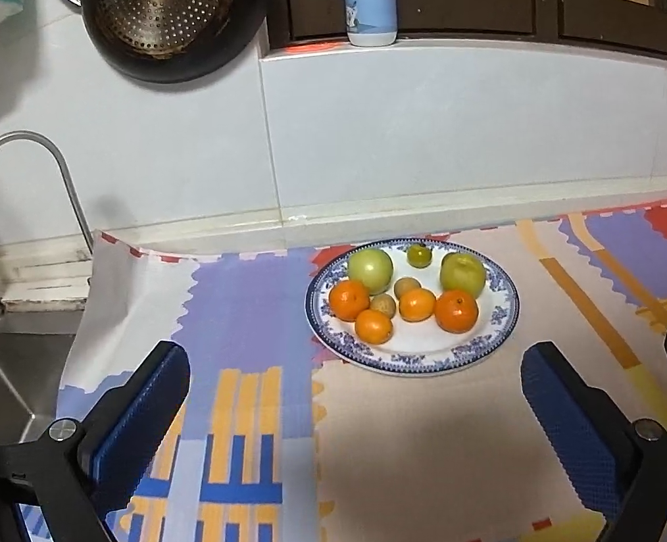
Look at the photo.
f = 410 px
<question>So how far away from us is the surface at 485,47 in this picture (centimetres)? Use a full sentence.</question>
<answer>The surface at 485,47 lies at roughly 40.1 cm from the camera.</answer>
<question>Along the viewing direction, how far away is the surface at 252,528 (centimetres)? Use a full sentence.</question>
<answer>Along the camera's viewing axis, the surface at 252,528 is 23.4 cm out.</answer>
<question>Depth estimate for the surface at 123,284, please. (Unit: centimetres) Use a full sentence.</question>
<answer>In this image, the depth of the surface at 123,284 is roughly 44.9 cm.</answer>
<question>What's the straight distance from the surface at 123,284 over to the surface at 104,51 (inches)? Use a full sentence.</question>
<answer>The 3D distance between the surface at 123,284 and the surface at 104,51 comes to 10.8 in.</answer>
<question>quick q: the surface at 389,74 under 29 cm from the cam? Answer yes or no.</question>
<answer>No</answer>
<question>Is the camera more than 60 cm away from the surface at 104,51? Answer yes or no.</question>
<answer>No</answer>
